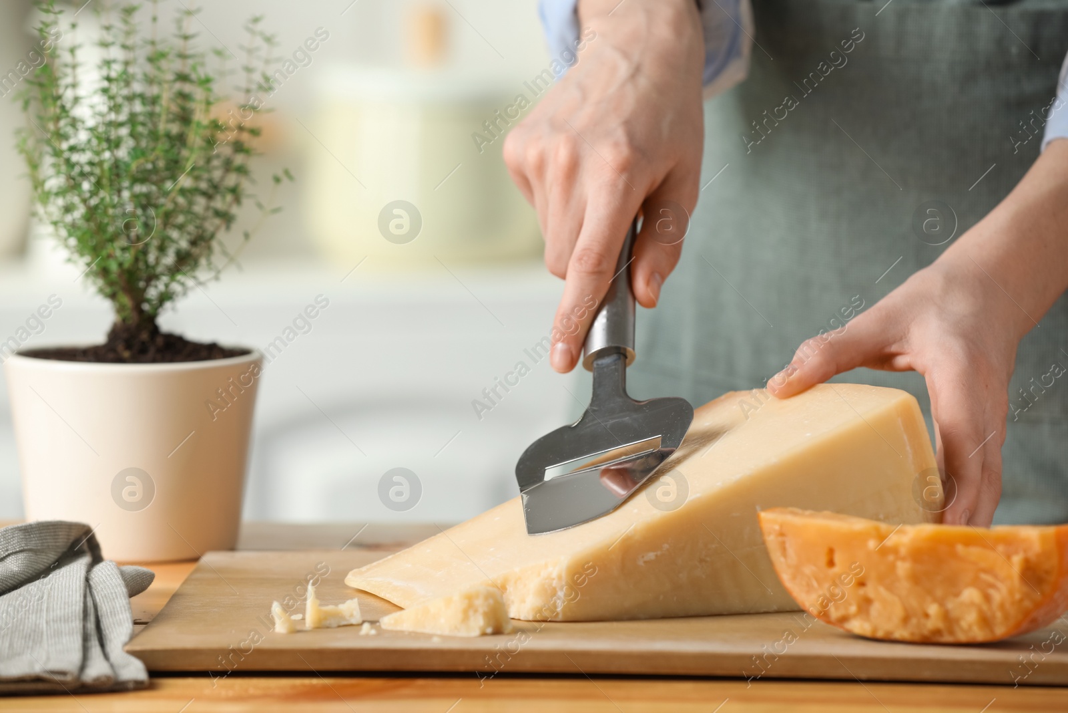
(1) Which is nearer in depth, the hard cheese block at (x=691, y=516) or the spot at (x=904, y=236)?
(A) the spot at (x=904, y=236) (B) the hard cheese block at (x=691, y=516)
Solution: (B)
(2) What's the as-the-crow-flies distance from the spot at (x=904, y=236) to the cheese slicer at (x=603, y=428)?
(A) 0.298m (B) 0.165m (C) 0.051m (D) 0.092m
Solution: (A)
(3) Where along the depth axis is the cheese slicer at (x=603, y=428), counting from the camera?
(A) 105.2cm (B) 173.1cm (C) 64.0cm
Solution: (C)
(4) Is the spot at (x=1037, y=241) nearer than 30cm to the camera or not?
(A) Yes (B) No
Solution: (B)
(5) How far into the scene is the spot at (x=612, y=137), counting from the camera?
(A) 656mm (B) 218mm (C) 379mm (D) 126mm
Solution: (A)
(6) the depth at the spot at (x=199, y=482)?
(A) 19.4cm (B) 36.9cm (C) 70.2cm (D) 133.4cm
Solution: (C)
